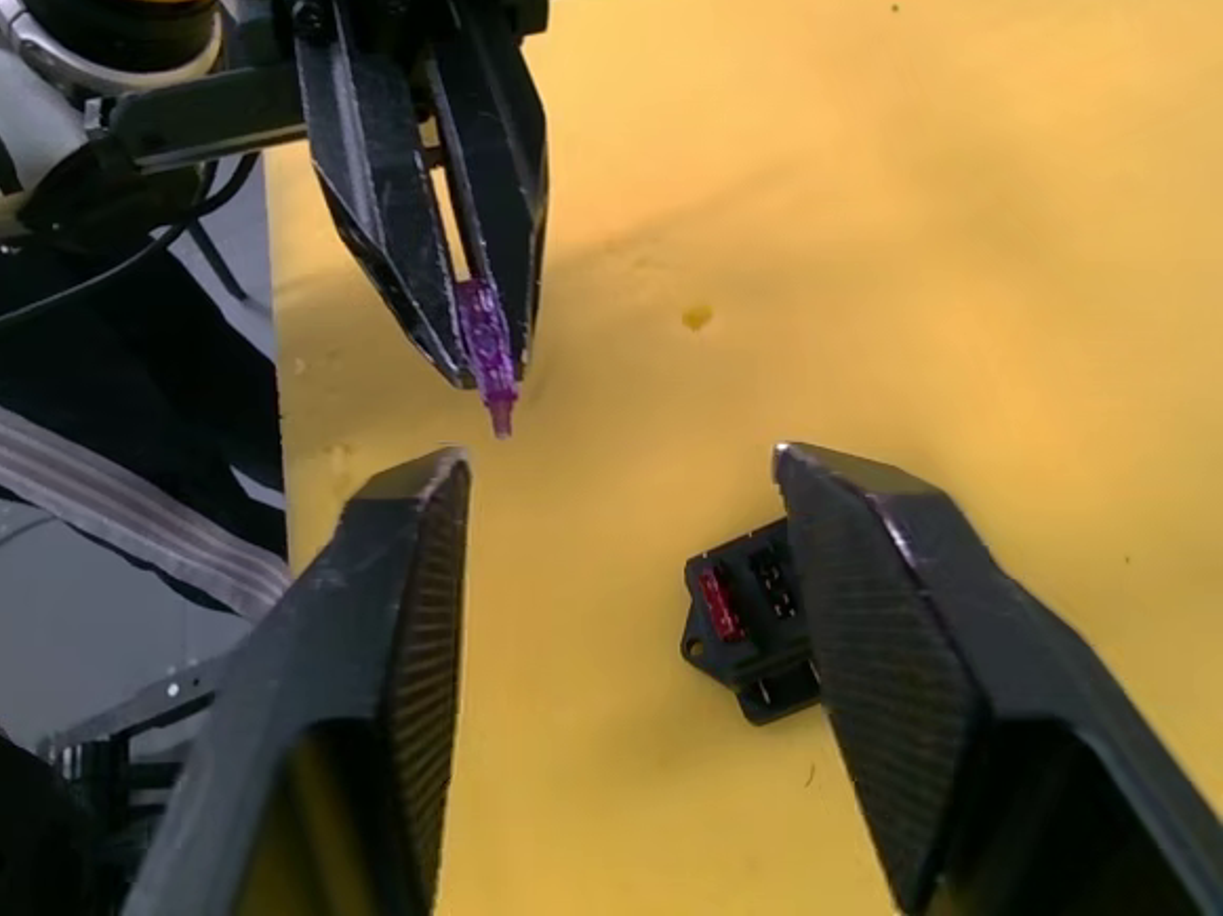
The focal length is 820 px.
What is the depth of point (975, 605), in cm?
6.4
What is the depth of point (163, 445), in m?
0.893
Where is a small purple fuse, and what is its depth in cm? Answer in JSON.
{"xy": [483, 325], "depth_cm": 11.0}
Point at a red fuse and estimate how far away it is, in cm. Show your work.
Pixel: (723, 611)
Edges: (705, 569), (732, 640)
Apparent size = √((732 − 705)² + (640 − 569)²) = 76 px
Real size ≈ 2.1 cm
Distance = focal length × real size / apparent size = 820 × 2.1 / 76 = 22.7 cm
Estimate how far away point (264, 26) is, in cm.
14.7
